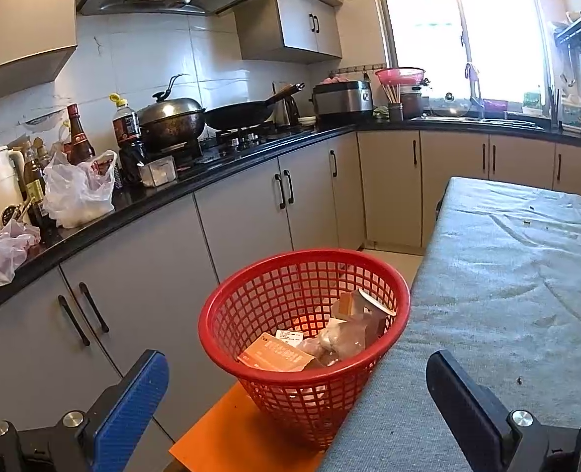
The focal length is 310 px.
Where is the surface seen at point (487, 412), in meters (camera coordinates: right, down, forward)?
(0.053, 0.046, 0.059)

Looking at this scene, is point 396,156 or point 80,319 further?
point 396,156

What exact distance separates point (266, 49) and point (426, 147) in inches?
39.21

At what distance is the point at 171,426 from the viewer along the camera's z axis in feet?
2.326

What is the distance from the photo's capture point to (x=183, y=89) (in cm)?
126.3

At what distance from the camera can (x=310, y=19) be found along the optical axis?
1539mm

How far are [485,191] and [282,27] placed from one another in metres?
1.372

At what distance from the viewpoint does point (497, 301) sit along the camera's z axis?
23.6 centimetres

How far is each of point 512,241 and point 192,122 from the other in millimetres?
979

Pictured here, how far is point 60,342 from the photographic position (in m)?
0.467

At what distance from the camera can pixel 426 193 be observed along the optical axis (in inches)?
60.00

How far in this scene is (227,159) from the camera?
0.885 metres

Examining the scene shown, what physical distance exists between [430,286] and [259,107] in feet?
3.487

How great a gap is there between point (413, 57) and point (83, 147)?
2.031 meters

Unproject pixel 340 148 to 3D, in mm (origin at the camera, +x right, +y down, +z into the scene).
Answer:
(242, -432, 1453)

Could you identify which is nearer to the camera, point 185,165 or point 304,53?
point 185,165

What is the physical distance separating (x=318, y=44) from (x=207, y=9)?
0.748 meters

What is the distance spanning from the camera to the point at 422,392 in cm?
17.1

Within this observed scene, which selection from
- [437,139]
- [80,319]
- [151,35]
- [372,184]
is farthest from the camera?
[372,184]

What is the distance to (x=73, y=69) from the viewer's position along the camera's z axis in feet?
2.617

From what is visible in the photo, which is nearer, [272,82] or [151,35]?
[151,35]

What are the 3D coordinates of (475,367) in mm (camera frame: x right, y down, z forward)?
(135, 93, 177)

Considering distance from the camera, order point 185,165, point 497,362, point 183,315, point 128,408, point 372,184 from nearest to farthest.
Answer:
point 128,408, point 497,362, point 183,315, point 185,165, point 372,184
